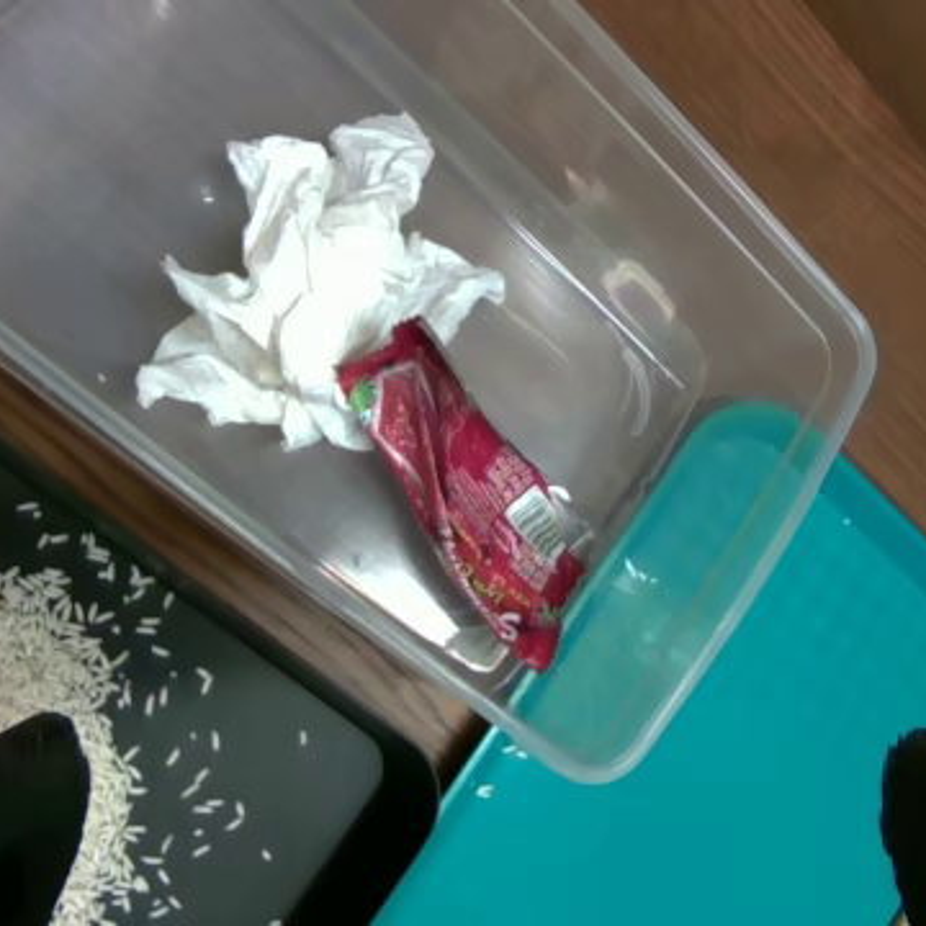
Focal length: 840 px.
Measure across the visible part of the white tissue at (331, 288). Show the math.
Real span ≈ 12.4 cm
Edges: (286, 442), (383, 117)
Span in the image = sqrt((383 - 286)^2 + (442 - 117)^2) = 339 px
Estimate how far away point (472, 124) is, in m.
0.34
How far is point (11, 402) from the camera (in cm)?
28.7
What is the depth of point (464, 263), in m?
0.32
